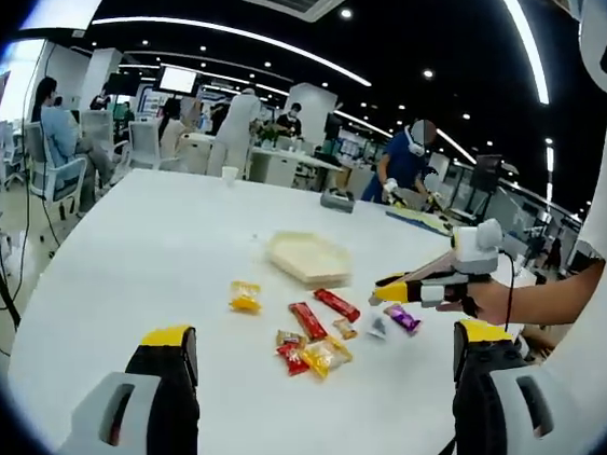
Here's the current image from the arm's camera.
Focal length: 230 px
Please report the distance between the lens and point <219, 97>. Measure in centimetres.
547
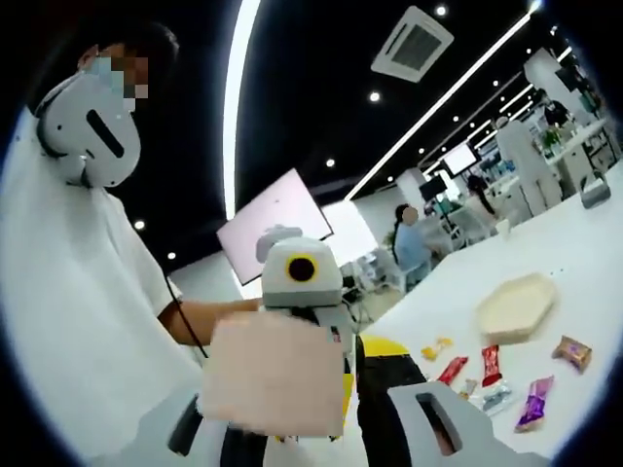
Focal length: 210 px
Please report the distance between the lens and point <379, 211>. Measure in centimetres.
592
